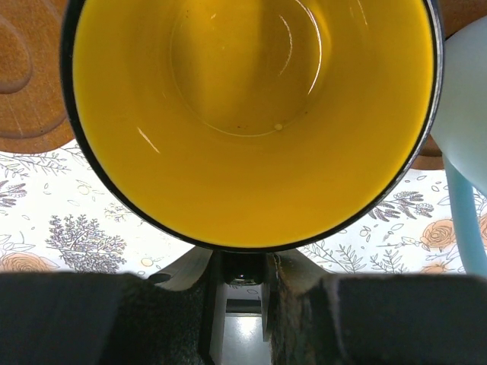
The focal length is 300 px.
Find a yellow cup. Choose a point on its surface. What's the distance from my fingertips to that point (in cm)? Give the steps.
Where the fingertips would meet: pixel (244, 223), depth ≈ 14.9 cm
Yellow cup: pixel (249, 125), depth ≈ 14.6 cm
Ahead = object depth − fingertip depth = 14.6 − 14.9 = -0.3 cm
Right of the fingertips ≈ 0.2 cm
Down from the fingertips ≈ -4.8 cm
Total distance = √(ahead² + right² + down²) = √((-0.3)² + 0.2² + (-4.8)²) = 4.8 cm
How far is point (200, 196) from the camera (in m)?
0.099
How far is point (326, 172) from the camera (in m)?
0.097
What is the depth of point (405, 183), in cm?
19.4
